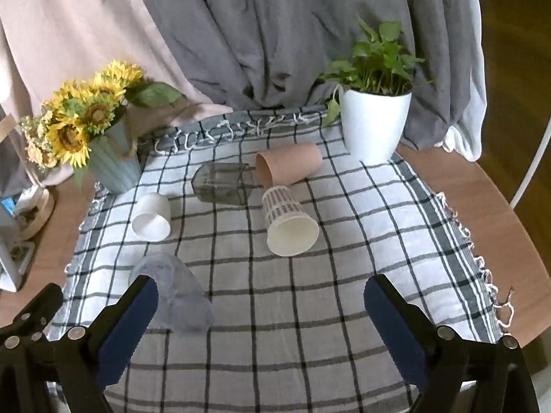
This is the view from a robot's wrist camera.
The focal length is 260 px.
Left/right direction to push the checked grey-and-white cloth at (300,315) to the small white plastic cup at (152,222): left.
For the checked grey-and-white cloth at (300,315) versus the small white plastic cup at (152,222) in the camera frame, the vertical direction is down.
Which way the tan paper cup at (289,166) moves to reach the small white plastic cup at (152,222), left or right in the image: left.
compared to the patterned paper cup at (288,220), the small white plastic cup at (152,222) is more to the left in this shot.
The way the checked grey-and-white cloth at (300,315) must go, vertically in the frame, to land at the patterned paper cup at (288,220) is up.
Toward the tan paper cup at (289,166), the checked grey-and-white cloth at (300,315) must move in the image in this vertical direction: up.
